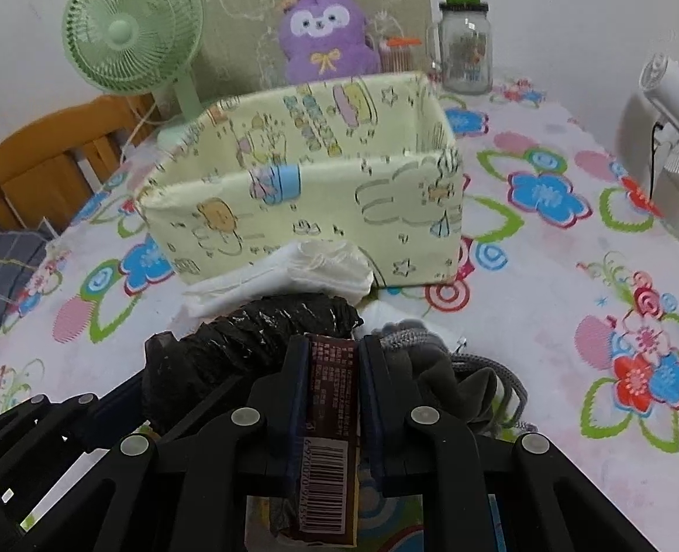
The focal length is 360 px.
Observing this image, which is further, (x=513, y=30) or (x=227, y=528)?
(x=513, y=30)

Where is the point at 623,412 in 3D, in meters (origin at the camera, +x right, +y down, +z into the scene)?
(0.160, 0.080, 0.145)

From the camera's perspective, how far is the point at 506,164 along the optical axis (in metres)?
0.319

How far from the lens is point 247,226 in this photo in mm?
200

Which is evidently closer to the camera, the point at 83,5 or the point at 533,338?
the point at 533,338

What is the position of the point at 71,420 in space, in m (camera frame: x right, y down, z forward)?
(-0.098, 0.055, 0.098)

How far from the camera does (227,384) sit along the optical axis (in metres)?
0.126

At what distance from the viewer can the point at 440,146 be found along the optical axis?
0.600ft

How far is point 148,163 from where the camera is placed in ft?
1.584

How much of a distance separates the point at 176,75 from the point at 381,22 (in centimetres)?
34.9

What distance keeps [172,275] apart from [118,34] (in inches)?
13.00

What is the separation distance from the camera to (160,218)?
0.198 m

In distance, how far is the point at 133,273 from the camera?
0.993 ft

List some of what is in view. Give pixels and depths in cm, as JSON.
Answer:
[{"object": "brown packet", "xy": [328, 434], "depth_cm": 10.5}]

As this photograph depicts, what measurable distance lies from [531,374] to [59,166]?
101.6 centimetres

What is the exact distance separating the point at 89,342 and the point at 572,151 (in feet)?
1.684

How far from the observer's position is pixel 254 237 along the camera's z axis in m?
0.208

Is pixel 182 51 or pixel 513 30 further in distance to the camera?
pixel 513 30
